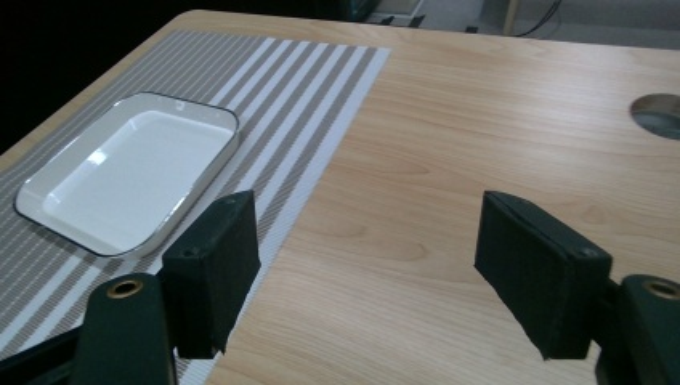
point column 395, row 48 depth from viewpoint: 0.352 metres
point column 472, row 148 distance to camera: 0.259 metres
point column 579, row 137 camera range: 0.251 metres
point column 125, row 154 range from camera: 0.315 metres
